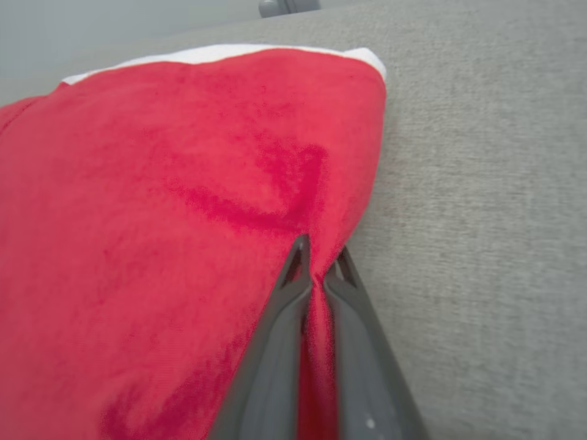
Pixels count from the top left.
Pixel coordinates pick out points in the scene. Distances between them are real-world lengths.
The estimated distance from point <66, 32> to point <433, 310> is 0.944 m.
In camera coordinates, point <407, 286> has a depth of 0.102 m.
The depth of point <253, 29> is 0.233 m.
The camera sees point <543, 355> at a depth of 0.082 m.
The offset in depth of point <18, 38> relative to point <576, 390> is 0.663 m.
